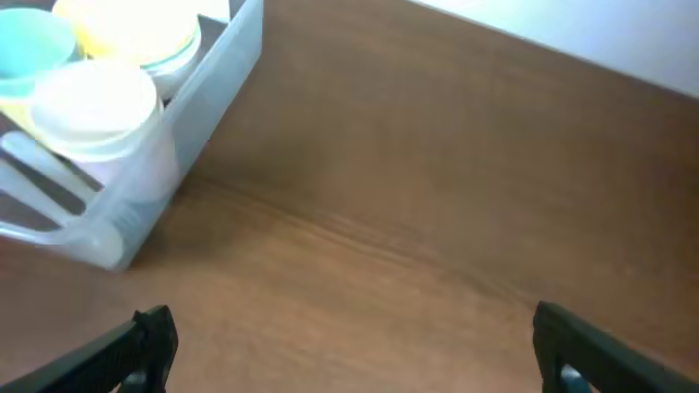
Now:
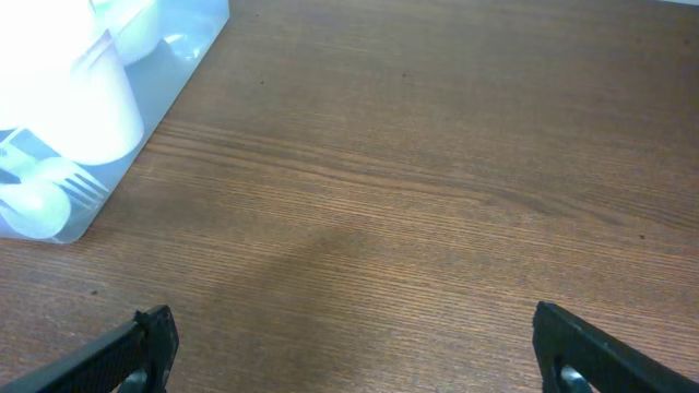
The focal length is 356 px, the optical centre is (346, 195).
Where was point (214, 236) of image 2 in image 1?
[227, 278]
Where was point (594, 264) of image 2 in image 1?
[510, 345]
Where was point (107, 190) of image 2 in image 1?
[149, 227]
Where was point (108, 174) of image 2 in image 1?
[150, 213]
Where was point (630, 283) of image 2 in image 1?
[532, 364]
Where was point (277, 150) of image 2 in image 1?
[285, 205]
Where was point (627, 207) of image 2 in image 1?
[553, 299]
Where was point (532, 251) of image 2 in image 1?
[465, 326]
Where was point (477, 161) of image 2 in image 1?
[445, 238]
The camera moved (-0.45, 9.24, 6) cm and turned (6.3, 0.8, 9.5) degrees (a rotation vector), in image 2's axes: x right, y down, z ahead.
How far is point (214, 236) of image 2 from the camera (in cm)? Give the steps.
Match in image 1: (227, 278)
Lens distortion: small
Corrected for the turn = (227, 278) rotated by (-6.3, -0.8, -9.5) degrees = (236, 341)
Disparity in y = 341 − 236 = 105 px
Pixels from centre = 341 − 195 = 146 px
Depth = (focal length × move down − pixels from centre × move ahead) ÷ disparity = (356 × 9.24 − 146 × 6) ÷ 105 = (3289.44 − 876) ÷ 105 = 2413.44 ÷ 105 = 23.0 cm
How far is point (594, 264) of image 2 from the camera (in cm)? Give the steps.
Match in image 1: (510, 345)
Lens distortion: small
Corrected for the turn = (510, 345) rotated by (-6.3, -0.8, -9.5) degrees = (539, 361)
Disparity in y = 361 − 264 = 97 px
Pixels from centre = 361 − 195 = 166 px
Depth = (focal length × move down − pixels from centre × move ahead) ÷ disparity = (356 × 9.24 − 166 × 6) ÷ 97 = (3289.44 − 996) ÷ 97 = 2293.44 ÷ 97 = 23.6 cm
